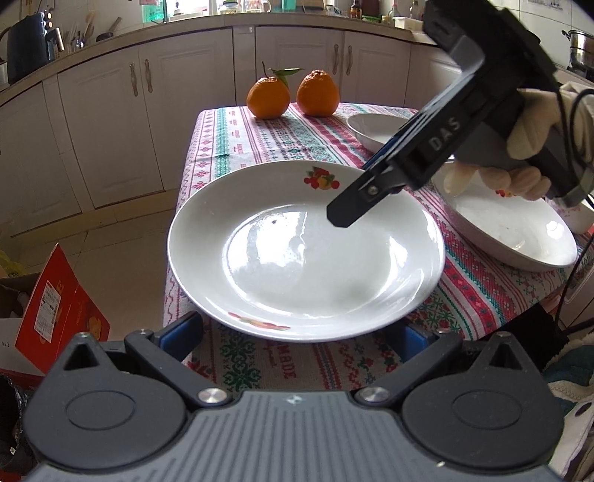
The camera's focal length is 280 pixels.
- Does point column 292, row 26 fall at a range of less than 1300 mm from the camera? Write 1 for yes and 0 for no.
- 1
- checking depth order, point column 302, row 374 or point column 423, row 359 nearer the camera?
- point column 423, row 359
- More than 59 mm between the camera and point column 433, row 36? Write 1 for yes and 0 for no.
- 1
